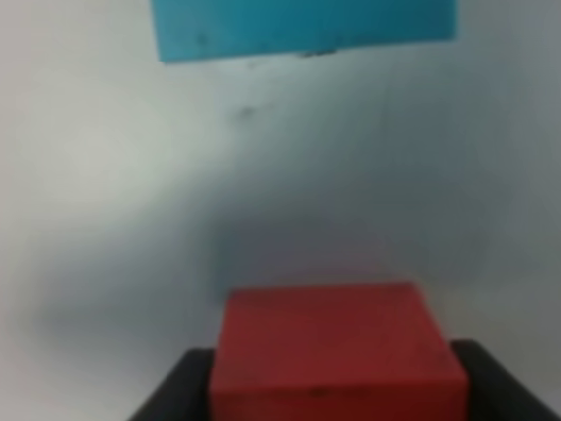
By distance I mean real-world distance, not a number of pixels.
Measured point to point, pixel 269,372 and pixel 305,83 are 0.05 meters apart.
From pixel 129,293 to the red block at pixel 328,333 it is 0.04 meters.
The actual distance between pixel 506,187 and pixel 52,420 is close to 0.09 meters.
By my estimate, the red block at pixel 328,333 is 0.12 meters from the camera.
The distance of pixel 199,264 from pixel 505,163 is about 0.06 meters.
